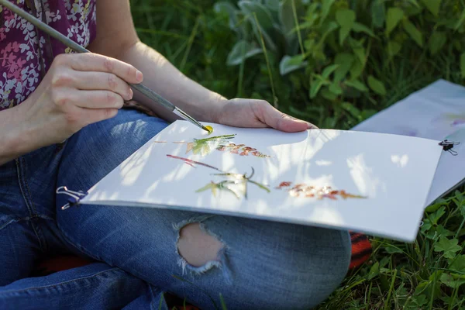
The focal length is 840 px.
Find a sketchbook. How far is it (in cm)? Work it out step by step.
Location: (280, 176)
Edge pixels: (63, 185), (432, 179)
Size in the image = sqrt((432 - 63)**2 + (185 - 179)**2) = 369 px
Real size ~ 35.1 cm
Depth = focal length * real size / size in the image = 840 * 35.1 / 369 = 79.9 cm
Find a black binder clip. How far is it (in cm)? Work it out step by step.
Location: (71, 197)
Edge pixels: (56, 191), (80, 200)
Size in the image = sqrt((80 - 56)**2 + (200 - 191)**2) = 26 px
Real size ~ 2.4 cm
Depth = focal length * real size / size in the image = 840 * 2.4 / 26 = 77.5 cm
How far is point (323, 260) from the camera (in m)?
0.81
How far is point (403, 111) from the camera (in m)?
1.15
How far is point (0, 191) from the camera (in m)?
0.89
